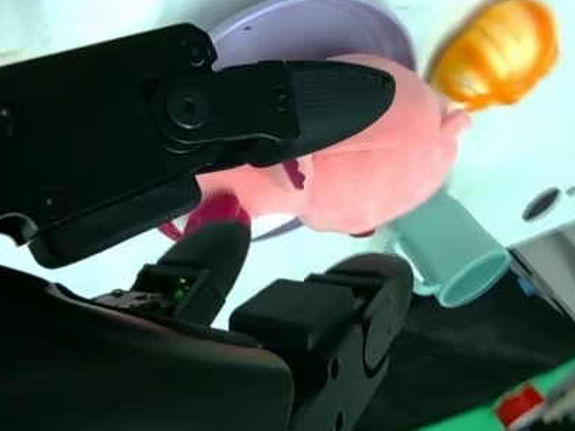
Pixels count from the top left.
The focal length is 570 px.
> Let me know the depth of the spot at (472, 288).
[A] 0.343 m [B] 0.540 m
B
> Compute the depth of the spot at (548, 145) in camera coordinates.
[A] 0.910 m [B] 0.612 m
B
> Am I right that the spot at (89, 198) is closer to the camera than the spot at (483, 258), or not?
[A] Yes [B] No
A
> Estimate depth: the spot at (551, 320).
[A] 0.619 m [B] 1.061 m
B
